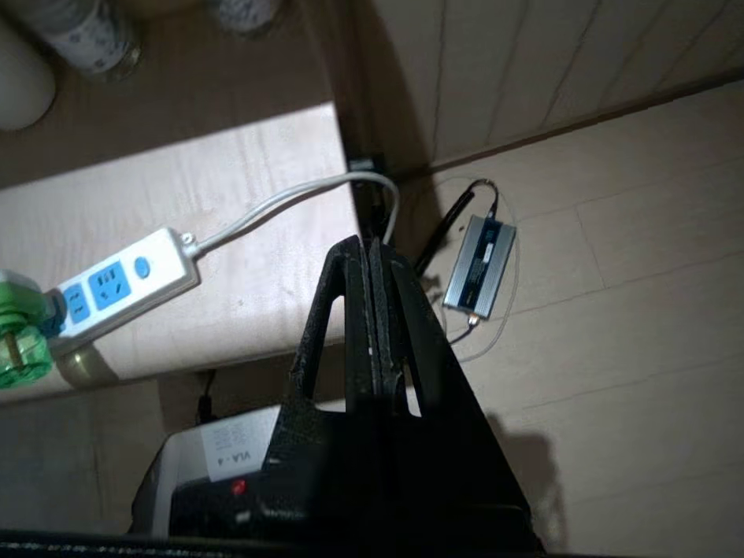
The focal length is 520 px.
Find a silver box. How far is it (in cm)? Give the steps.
Pixel: (481, 265)
Endpoints: (465, 311), (495, 220)
Span in the image = √((495 - 465)² + (311 - 220)²) = 96 px
Actual span ≈ 21.8 cm
Distance = focal length · actual span / span in the image = 520 · 21.8 / 96 = 118.1 cm
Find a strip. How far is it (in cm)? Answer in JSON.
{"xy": [127, 285], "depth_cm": 45.1}
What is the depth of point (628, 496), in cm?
100.1
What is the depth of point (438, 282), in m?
1.15
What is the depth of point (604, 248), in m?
1.10
